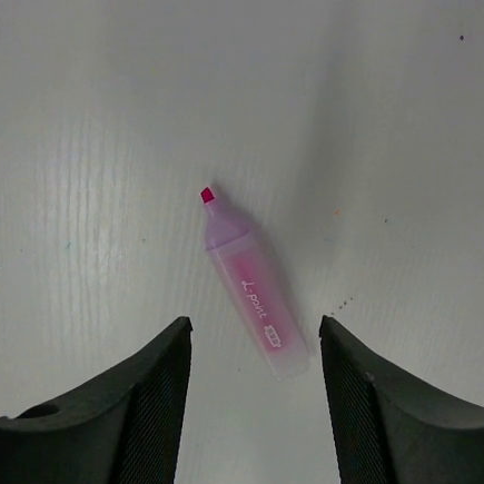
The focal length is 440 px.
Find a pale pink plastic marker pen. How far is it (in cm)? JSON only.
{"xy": [240, 262], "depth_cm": 20.2}
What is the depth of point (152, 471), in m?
0.094
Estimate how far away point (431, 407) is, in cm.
7.6
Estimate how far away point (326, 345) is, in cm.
13.6
